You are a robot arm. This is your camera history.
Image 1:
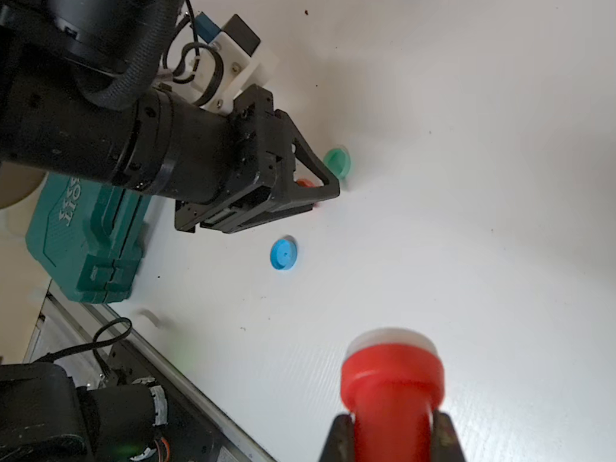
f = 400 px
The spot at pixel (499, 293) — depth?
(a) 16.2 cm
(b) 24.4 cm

(b)

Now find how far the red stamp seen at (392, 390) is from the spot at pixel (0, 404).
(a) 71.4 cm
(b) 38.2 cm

(b)

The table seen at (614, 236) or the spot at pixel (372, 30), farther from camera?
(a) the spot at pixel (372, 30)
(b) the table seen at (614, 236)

(a)

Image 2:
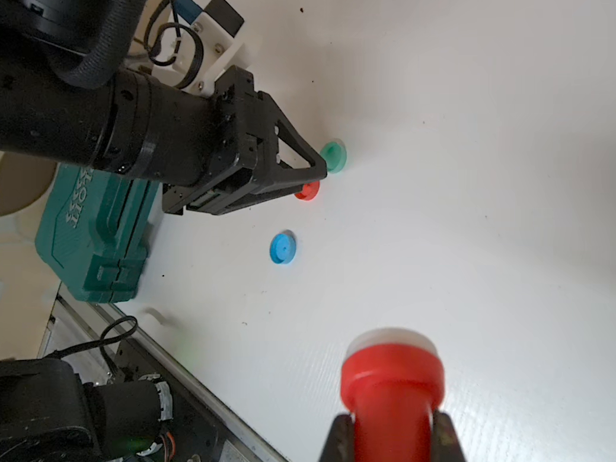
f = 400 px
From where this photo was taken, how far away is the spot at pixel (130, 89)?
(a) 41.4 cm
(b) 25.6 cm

(b)

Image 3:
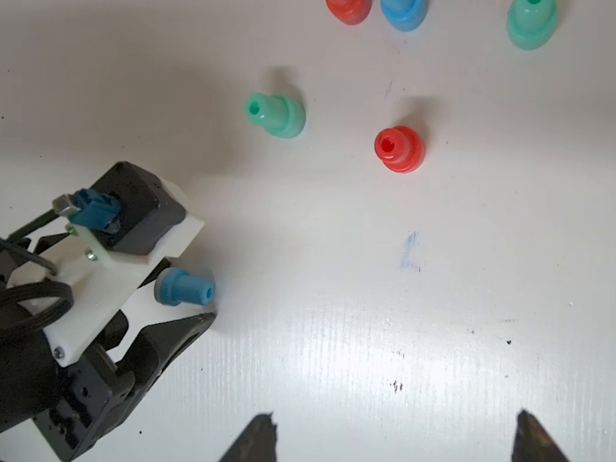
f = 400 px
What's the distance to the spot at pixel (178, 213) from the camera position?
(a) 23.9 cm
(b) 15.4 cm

(a)

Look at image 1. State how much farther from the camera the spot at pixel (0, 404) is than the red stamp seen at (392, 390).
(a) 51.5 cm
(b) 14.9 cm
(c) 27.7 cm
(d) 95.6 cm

(c)

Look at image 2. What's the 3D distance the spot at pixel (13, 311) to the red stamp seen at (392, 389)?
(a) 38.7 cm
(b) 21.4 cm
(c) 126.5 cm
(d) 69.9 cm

(d)

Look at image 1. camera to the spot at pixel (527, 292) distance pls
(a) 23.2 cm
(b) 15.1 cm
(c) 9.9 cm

(a)

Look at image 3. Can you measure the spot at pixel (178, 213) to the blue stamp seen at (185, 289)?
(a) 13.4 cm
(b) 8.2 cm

(b)

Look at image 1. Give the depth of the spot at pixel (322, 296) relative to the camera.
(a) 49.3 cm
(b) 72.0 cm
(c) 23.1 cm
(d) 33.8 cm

(d)

